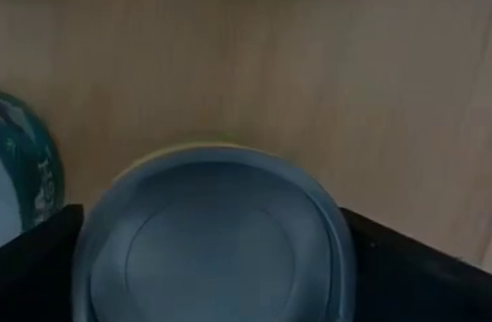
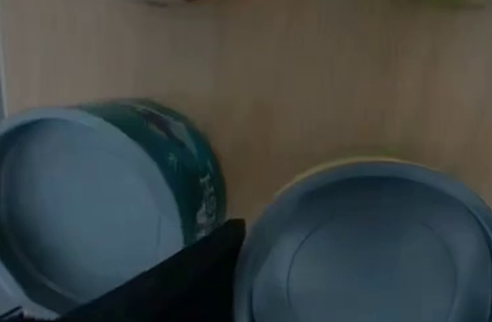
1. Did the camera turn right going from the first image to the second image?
No
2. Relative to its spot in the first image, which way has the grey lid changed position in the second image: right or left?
Right
